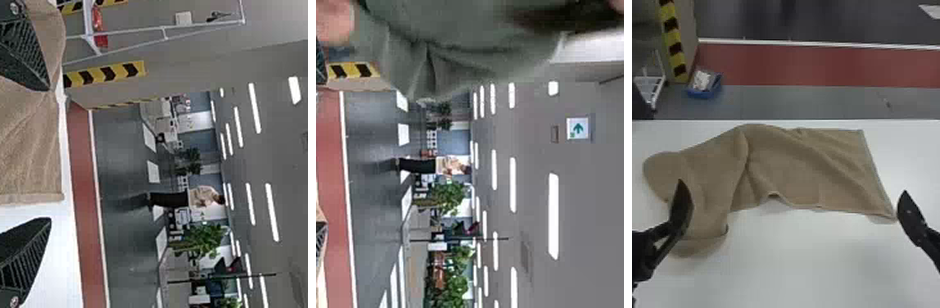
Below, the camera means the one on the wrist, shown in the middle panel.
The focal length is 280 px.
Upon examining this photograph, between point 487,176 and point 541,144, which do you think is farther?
point 487,176

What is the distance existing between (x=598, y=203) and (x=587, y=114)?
98.1cm

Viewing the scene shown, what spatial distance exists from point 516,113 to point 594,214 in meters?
3.48

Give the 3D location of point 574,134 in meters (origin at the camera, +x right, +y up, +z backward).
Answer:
(1.105, 0.214, -3.121)

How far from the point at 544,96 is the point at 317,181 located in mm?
3574

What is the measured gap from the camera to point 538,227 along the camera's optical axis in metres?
5.04

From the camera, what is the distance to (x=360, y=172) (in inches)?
140.02

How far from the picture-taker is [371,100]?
4.26 metres

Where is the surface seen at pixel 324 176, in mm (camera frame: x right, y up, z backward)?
(-1363, -211, -2455)

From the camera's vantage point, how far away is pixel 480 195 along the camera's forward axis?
864.1 cm

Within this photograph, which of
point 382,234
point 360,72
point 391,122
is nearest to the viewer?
point 360,72

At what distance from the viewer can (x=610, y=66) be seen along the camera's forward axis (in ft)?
7.41

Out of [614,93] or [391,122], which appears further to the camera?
[391,122]

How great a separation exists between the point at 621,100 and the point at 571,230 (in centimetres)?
180.5

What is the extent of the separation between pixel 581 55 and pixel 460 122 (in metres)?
7.59

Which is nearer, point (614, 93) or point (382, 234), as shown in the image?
point (614, 93)

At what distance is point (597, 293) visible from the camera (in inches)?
124.55

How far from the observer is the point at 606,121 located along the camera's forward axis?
292.1 centimetres

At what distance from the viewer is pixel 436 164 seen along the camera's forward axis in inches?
241.72

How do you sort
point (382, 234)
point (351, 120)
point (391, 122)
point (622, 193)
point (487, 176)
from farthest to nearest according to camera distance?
1. point (487, 176)
2. point (391, 122)
3. point (382, 234)
4. point (351, 120)
5. point (622, 193)

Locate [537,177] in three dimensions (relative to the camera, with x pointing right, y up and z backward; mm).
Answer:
(1165, -418, -5076)

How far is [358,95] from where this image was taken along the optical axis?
3.62m

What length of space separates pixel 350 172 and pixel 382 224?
1773 millimetres
